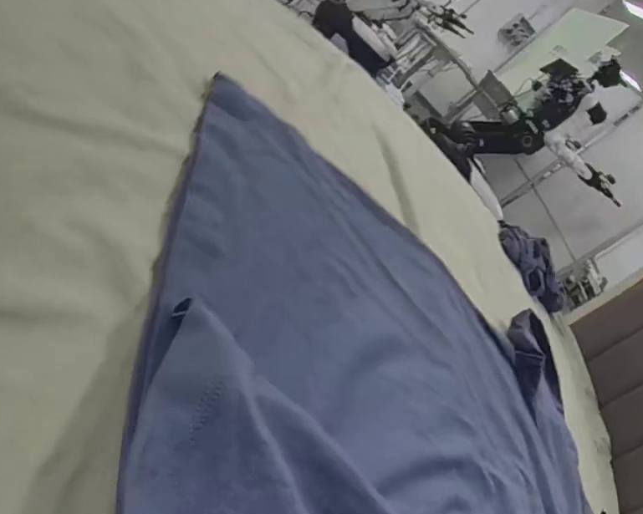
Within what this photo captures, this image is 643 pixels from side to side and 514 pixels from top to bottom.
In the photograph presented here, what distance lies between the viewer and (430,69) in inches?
161.31

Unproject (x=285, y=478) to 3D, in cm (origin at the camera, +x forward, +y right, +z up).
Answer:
(14.0, -0.8, -6.9)

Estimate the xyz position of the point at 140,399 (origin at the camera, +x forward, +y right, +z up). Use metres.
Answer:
(0.134, -0.055, -0.044)

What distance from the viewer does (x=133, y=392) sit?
0.137 m

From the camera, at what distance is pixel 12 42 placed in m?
0.213

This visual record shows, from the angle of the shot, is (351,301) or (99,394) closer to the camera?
(99,394)

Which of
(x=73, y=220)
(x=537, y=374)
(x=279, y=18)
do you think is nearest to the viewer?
(x=73, y=220)

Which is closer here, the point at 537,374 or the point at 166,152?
the point at 166,152

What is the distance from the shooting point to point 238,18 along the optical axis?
22.51 inches

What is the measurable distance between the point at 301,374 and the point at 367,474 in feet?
0.166

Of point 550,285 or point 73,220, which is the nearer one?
point 73,220

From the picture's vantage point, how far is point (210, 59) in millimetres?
389

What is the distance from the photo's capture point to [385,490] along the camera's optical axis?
0.189 meters

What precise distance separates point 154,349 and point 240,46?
1.370 feet

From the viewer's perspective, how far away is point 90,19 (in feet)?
0.959

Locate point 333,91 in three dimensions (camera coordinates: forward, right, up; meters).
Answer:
(0.641, 0.028, 0.223)

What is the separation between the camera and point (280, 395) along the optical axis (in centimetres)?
16.4

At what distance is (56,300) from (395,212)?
390mm

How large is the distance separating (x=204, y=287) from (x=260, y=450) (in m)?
0.073

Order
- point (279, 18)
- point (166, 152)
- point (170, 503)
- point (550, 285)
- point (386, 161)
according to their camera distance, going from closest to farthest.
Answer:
point (170, 503), point (166, 152), point (386, 161), point (279, 18), point (550, 285)

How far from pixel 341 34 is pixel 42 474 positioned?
13.973ft

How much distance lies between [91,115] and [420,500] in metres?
0.246

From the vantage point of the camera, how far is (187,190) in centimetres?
22.9
